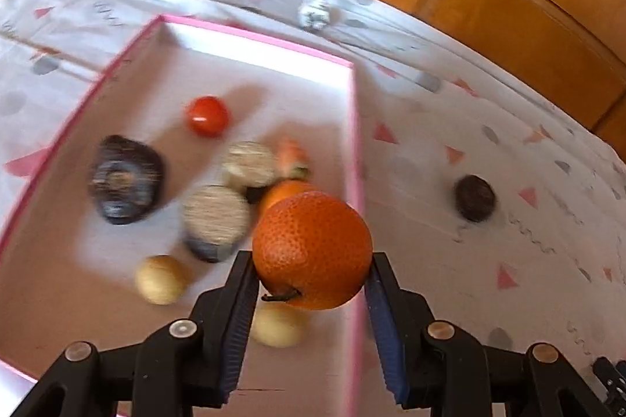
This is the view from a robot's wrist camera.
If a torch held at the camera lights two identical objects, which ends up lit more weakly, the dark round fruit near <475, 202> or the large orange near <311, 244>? The dark round fruit.
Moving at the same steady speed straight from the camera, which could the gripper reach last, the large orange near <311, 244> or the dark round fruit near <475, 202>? The dark round fruit.
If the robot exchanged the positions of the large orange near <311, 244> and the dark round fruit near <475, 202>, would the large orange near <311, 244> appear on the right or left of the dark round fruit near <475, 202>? Right.
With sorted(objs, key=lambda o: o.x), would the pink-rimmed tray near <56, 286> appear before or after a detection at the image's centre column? Before.
